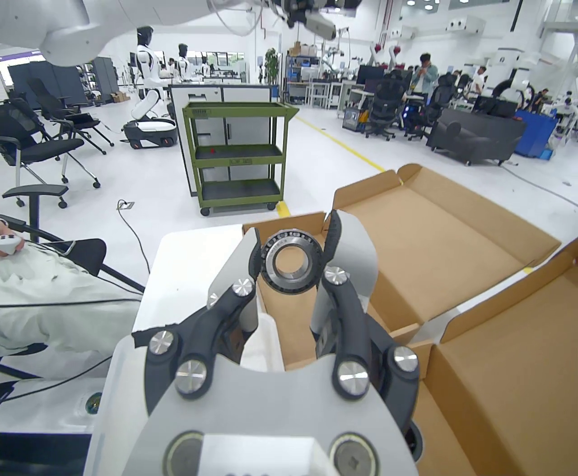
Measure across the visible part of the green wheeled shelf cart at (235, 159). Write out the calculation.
Real size ≈ 62.2 cm
Endpoints: (191, 159), (285, 159)
Apparent size = 285 − 191 = 94 px
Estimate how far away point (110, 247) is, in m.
1.341
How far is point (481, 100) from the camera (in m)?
2.198
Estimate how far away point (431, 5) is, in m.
4.474
